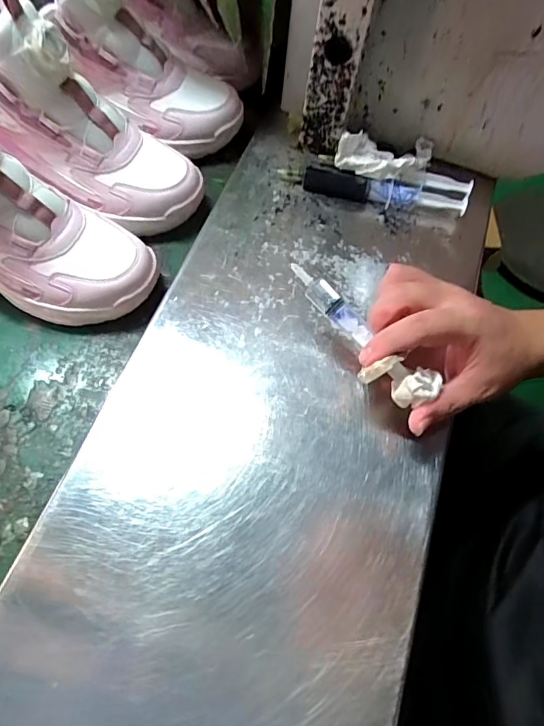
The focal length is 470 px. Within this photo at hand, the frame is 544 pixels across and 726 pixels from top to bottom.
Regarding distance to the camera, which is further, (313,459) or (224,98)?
(224,98)

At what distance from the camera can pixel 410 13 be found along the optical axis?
0.348m

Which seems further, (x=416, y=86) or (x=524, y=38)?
(x=416, y=86)

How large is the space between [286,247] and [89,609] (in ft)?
0.978

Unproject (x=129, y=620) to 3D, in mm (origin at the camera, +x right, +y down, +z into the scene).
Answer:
(-82, 148, 270)

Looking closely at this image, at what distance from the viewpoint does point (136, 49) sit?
41.6 centimetres

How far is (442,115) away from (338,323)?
0.243 m

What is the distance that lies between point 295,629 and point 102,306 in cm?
26.5

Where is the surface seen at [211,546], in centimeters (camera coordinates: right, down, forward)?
(-3.7, 11.4, 29.2)

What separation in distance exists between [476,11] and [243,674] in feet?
1.499

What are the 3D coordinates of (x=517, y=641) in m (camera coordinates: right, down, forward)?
(0.150, 0.170, 0.287)

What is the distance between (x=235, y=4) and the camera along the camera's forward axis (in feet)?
1.372

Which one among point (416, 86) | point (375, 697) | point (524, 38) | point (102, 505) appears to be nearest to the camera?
point (375, 697)

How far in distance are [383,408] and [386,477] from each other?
6.0cm

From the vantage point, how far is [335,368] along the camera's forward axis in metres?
0.354

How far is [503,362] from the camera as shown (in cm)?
30.9

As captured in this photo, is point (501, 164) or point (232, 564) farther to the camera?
point (501, 164)

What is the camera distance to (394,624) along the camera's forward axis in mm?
282

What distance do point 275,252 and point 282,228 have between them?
0.085 ft

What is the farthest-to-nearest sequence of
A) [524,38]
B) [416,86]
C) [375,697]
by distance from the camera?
[416,86] > [524,38] > [375,697]

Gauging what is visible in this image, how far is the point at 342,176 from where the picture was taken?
1.411 feet

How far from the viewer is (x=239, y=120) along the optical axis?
454 millimetres

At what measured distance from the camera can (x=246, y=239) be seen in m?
0.402
